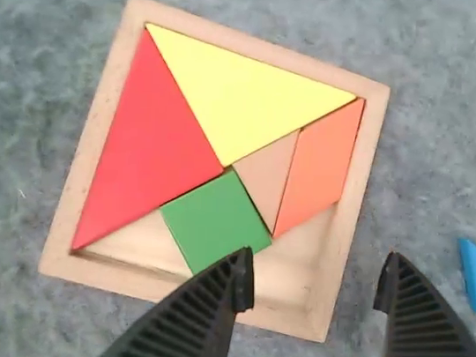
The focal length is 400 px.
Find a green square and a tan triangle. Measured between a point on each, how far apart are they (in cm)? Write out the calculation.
Green square: at (211, 218), depth ≈ 17.3 cm
Tan triangle: at (268, 176), depth ≈ 17.8 cm
Offset across the image ≈ 3.0 cm
Depth offset = 17.8 − 17.3 = 0.5 cm
Straight-line distance = √(offset across the image² + depth offset²) = √(3.0² + 0.5²) = 3.0 cm
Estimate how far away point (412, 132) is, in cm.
19.8
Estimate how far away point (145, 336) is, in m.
0.090
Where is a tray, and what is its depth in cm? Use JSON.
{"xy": [368, 159], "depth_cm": 18.7}
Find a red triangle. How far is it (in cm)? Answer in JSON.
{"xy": [145, 153], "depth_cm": 17.6}
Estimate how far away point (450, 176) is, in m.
0.199
